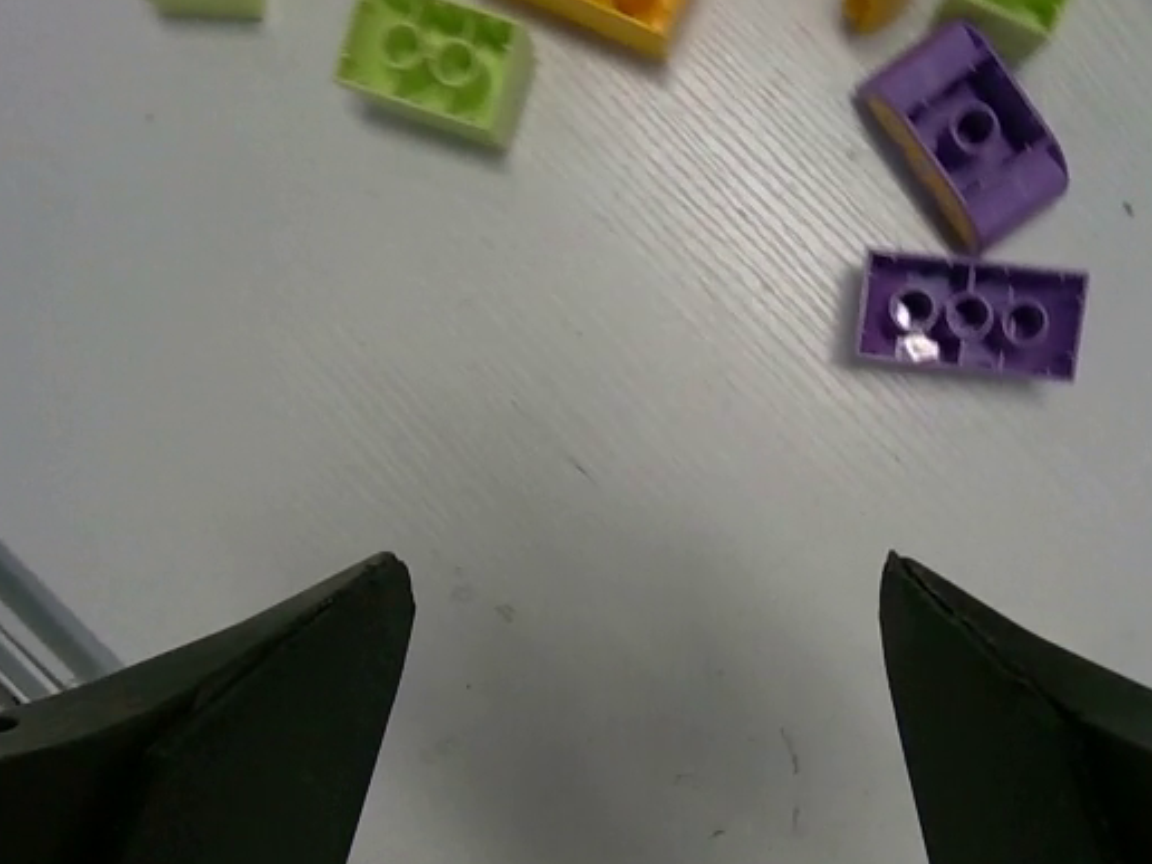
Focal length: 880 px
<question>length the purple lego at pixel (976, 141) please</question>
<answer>2.3 in</answer>
